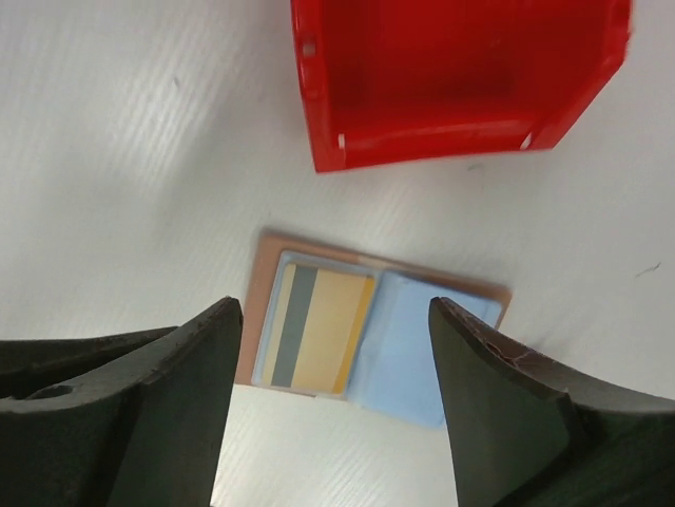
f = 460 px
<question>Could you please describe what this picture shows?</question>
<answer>Two dark gripper fingers reach toward a flat brown item with a striped tan, grey and yellow panel and a pale blue panel, lying on a whitish surface near a red plastic bin.</answer>
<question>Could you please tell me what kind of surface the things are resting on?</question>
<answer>A plain, whitish flat surface.</answer>
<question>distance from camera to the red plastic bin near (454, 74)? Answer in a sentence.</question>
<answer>The depth of the red plastic bin near (454, 74) is 23.5 cm.</answer>
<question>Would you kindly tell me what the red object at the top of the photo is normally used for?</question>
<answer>It is normally used for holding or storing small items.</answer>
